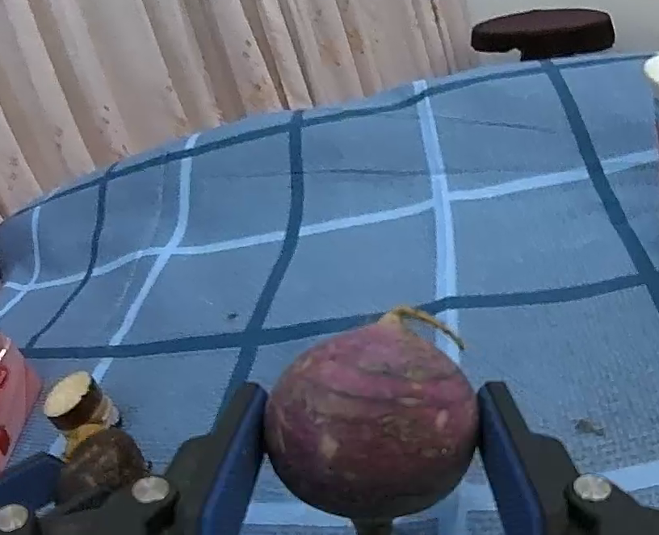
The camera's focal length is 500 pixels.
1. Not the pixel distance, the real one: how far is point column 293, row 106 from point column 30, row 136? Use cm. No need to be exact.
Roughly 84 cm
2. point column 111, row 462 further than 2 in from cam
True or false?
True
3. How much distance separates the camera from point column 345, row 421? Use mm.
Roughly 94 mm
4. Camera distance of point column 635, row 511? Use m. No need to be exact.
Roughly 0.06 m
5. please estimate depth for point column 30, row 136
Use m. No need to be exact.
Roughly 1.00 m
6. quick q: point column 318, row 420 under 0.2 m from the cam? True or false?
True
